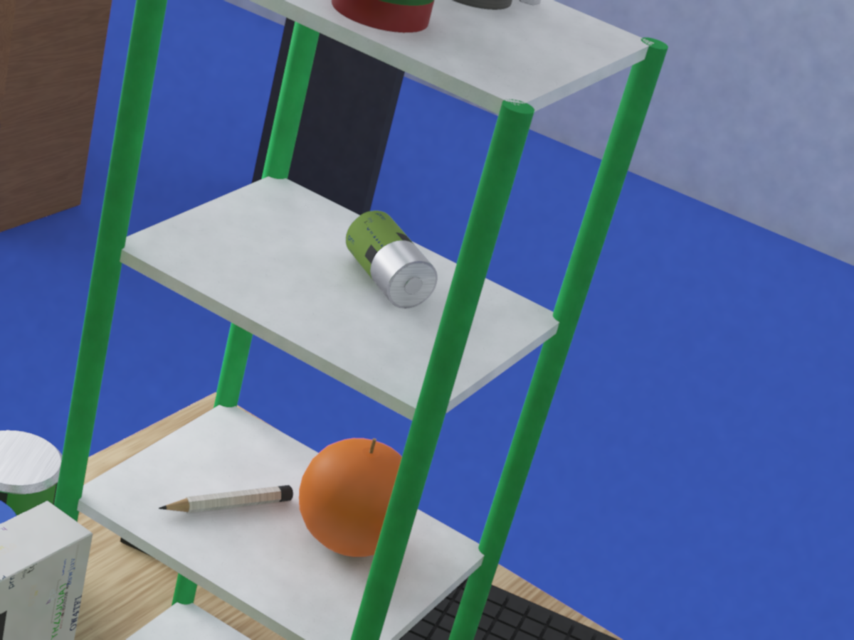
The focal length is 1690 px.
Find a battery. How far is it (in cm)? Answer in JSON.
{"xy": [391, 259], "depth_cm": 98.8}
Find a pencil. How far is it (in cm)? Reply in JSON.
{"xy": [231, 499], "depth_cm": 109.1}
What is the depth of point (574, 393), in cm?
326.7
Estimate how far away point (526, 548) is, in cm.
279.2
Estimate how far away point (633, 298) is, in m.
3.684
